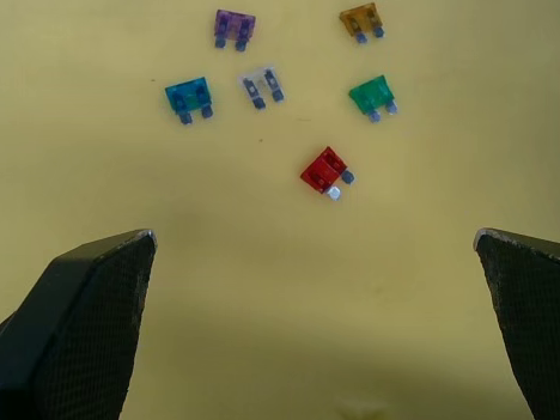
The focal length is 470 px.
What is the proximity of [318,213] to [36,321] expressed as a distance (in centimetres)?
14.9

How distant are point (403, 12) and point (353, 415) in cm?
19.3

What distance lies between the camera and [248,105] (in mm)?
218

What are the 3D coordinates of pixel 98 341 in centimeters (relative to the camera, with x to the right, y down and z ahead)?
(-2.8, 2.0, 7.1)

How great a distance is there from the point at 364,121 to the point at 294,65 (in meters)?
0.043

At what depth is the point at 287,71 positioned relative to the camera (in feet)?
0.742

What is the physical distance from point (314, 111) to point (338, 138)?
1.7 centimetres

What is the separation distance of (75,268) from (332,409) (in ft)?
0.428

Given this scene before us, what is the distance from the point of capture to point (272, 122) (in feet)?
0.711

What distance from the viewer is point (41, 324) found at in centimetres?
6.2

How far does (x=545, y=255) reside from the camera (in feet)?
0.257

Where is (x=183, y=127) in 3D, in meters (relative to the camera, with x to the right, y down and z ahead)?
(-0.043, -0.037, 0.212)

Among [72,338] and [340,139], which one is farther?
[340,139]

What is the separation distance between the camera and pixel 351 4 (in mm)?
241

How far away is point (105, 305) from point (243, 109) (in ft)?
0.513

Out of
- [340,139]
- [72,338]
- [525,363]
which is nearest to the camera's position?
[72,338]

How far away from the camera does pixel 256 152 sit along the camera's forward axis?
211 millimetres

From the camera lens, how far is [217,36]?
0.728 feet

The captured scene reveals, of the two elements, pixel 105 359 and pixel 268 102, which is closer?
pixel 105 359

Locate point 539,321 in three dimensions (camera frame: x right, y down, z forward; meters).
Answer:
(0.044, 0.019, 0.080)

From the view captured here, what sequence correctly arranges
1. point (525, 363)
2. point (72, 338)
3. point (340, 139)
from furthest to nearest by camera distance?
point (340, 139)
point (525, 363)
point (72, 338)

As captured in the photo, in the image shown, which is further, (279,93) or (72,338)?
(279,93)

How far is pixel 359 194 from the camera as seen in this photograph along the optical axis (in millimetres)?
208
